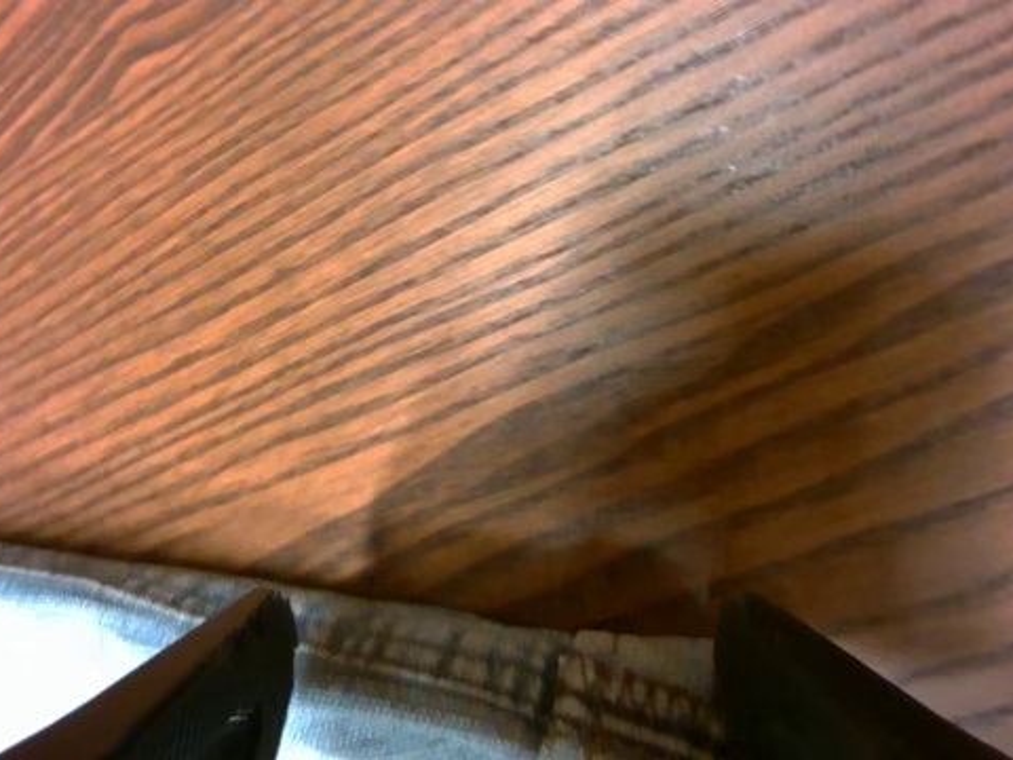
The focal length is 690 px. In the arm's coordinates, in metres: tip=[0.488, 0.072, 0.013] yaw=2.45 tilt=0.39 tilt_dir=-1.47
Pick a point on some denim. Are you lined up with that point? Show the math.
Denim: pixel (431, 682)
Where the gripper would land: (533, 571)
Offset right in the image ≈ -0.015 m
Offset up in the image ≈ -0.016 m
Image right, in the arm's axes = (cos(yaw), sin(yaw)) = (cos(2.45), sin(2.45)) = (-0.770, 0.638)
Image up, in the arm's axes = (-sin(yaw), cos(yaw)) = (-0.638, -0.770)
Move = offset right · image right + offset up · image up = -0.015 · (-0.770, 0.638) + (-0.016) · (-0.638, -0.770) = (0.022, 0.003) m
Goal = tip + move = (0.488, 0.072) + (0.022, 0.003) = (0.510, 0.075) m
Length of the move = √(0.022² + 0.003²) = 0.022 m
Lined up (within 0.02 m)? 0.022 ≥ 0.02, so no
